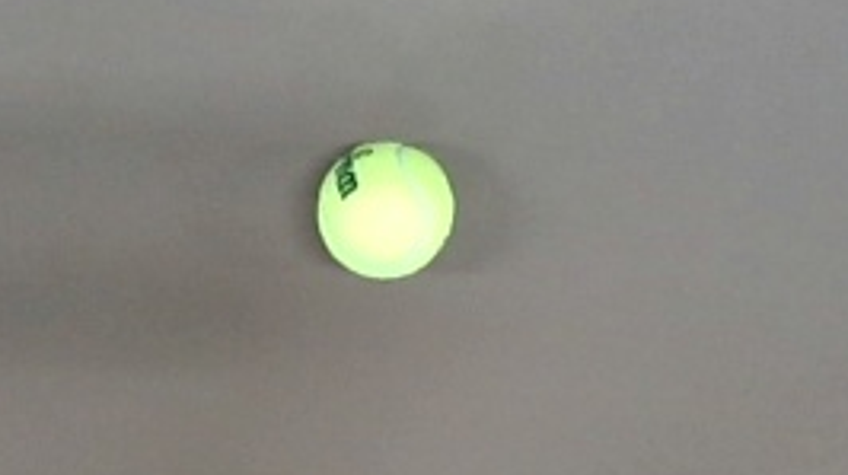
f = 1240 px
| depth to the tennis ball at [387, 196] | 23.1 inches. |
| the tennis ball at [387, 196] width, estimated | 2.5 inches. |
